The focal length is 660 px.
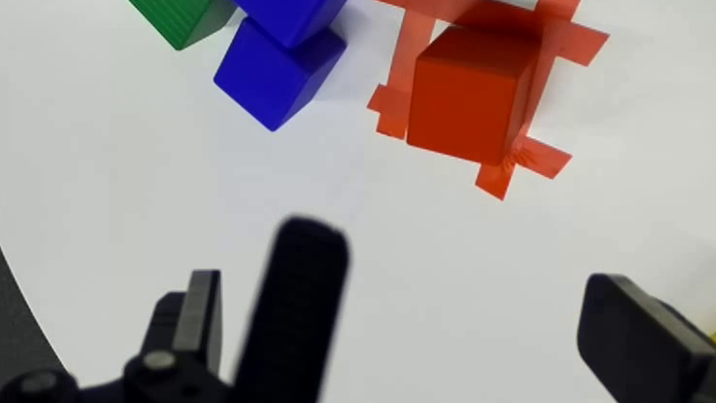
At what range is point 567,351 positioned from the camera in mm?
443

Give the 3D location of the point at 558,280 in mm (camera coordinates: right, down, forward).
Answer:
(119, 48, 420)

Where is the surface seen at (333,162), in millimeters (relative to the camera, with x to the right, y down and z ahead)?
(-17, -26, 445)

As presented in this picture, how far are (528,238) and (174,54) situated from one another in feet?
0.874

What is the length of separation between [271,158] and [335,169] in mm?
52

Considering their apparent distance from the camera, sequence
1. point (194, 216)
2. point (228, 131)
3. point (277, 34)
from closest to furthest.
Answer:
point (277, 34) < point (228, 131) < point (194, 216)

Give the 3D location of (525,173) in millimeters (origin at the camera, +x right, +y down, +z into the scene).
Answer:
(93, -16, 392)

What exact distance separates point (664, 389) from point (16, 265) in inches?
28.09

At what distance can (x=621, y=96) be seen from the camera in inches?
13.79

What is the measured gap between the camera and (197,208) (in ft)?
1.727

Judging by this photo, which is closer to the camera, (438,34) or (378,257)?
(438,34)

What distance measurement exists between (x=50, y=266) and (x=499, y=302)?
472mm

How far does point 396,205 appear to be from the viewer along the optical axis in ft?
1.448

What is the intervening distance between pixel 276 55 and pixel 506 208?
16.4 cm

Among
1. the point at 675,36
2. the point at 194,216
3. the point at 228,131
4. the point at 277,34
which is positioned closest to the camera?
the point at 675,36

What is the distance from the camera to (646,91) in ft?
1.131

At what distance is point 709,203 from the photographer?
0.360 metres

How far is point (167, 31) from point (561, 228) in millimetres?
258

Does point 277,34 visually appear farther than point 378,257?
No

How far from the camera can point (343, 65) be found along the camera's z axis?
40.5cm

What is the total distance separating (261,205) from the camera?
0.493 meters

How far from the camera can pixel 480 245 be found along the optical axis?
1.409 feet

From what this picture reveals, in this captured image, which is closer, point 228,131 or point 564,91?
point 564,91
